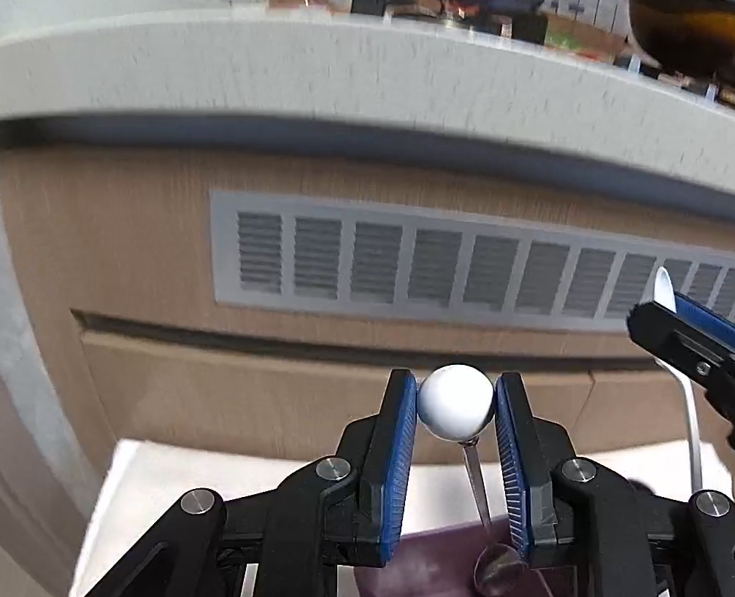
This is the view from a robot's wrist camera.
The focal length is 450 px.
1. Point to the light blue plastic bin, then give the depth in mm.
light blue plastic bin not visible
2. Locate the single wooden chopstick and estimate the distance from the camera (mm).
not in this picture
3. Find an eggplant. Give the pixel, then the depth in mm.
no eggplant in view
